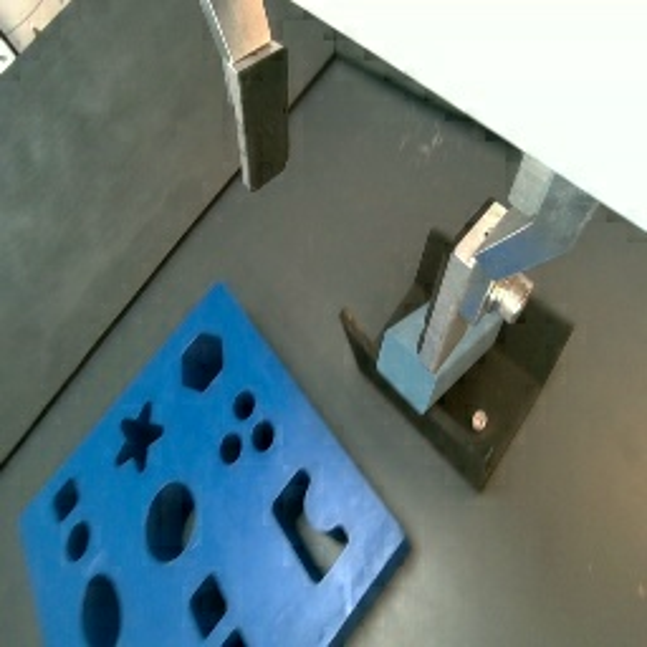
Question: depth of pixel (446, 64)
Answer: 7.7 centimetres

Question: what is distance of the fixture seen at (494, 382) to the camera
Answer: 30.2 centimetres

Question: As seen in the photo, which lies farther from the camera: pixel (486, 26) or pixel (77, 438)?
Answer: pixel (77, 438)

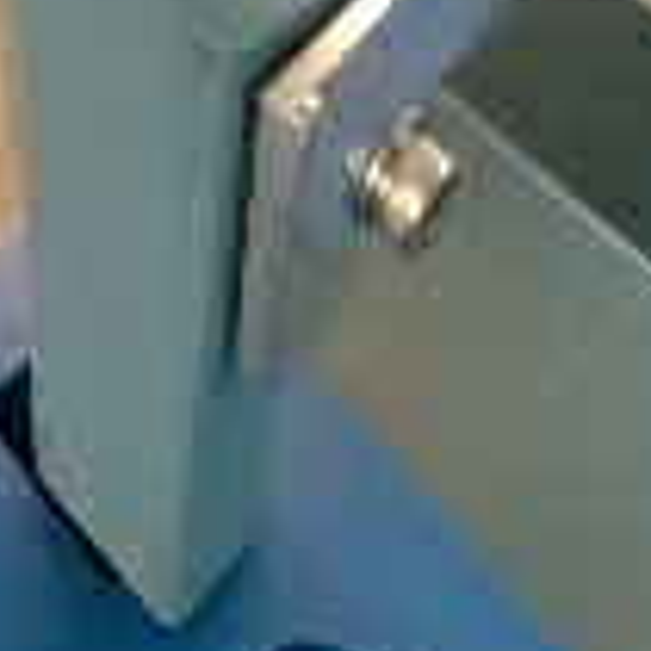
Question: depth of pixel (195, 381)
Answer: 13.9 centimetres

Question: what is distance of pixel (77, 480) to the camera
Answer: 17.1 centimetres

Question: As seen in the photo, which lies farther from the camera: pixel (399, 325) or the upright block seen at (145, 232)?
Answer: pixel (399, 325)

